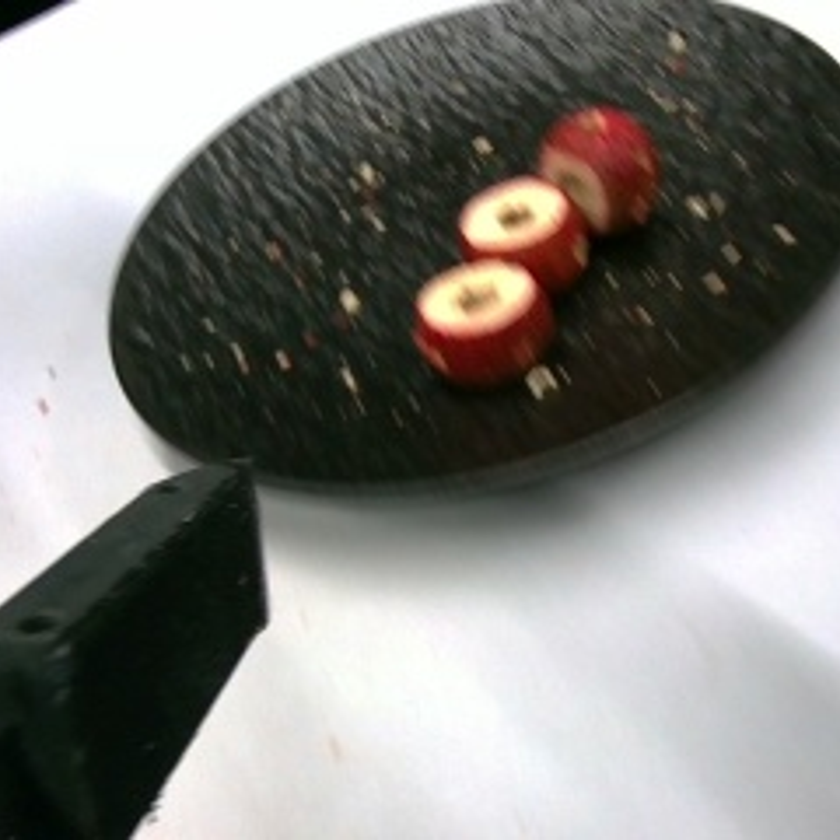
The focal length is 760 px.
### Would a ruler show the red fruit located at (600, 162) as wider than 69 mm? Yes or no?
no

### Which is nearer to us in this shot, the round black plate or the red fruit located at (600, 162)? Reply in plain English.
It's the red fruit.

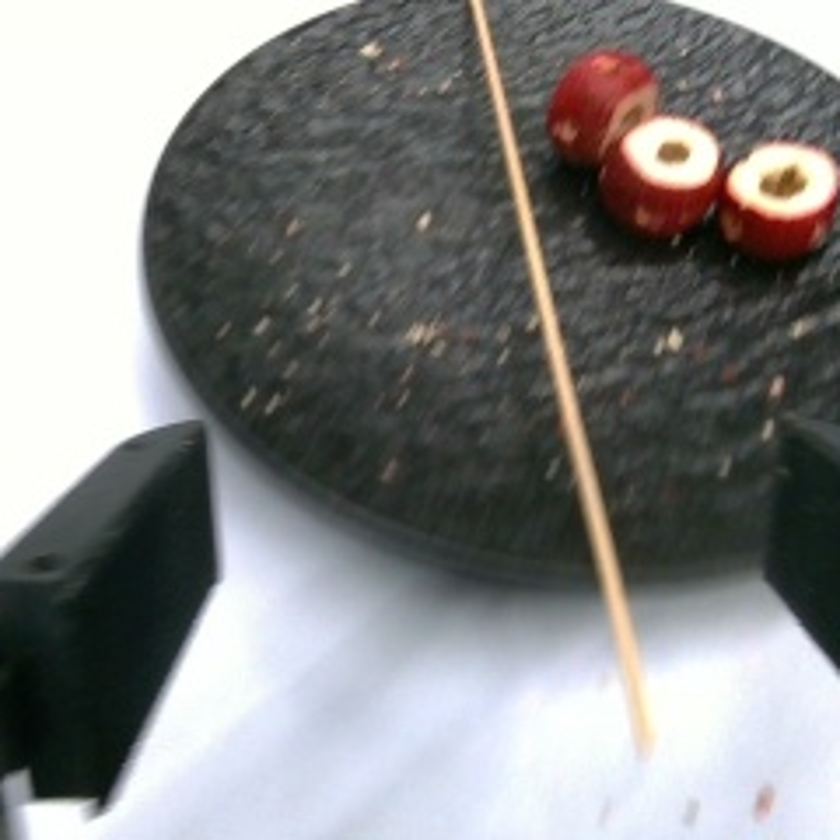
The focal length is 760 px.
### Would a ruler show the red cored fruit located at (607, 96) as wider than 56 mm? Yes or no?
no

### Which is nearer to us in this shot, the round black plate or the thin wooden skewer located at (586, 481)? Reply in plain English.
It's the thin wooden skewer.

